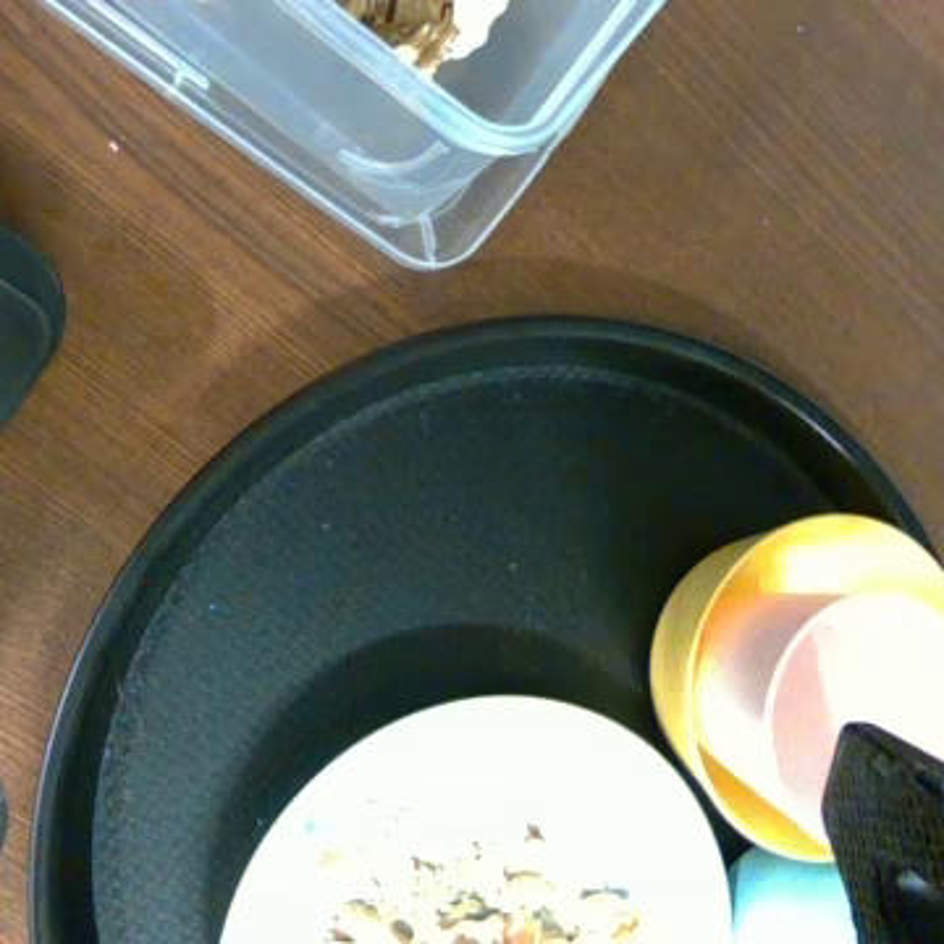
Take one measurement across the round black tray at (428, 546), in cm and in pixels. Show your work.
True size ≈ 30.2 cm
Edge pixels: (50, 748), (833, 425)
Size in pixels = √((833 − 50)² + (748 − 425)²) = 847 px
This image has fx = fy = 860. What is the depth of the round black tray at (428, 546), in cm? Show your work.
Depth = focal length × true size ÷ size in pixels = 860 × 30.2 ÷ 847 = 30.7 cm
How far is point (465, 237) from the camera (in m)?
0.31
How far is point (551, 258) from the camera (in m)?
0.33
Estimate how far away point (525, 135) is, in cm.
21.5
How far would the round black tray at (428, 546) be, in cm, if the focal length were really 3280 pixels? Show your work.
Depth = focal length × true size ÷ size in pixels = 3280 × 30.2 ÷ 847 = 116.9 cm
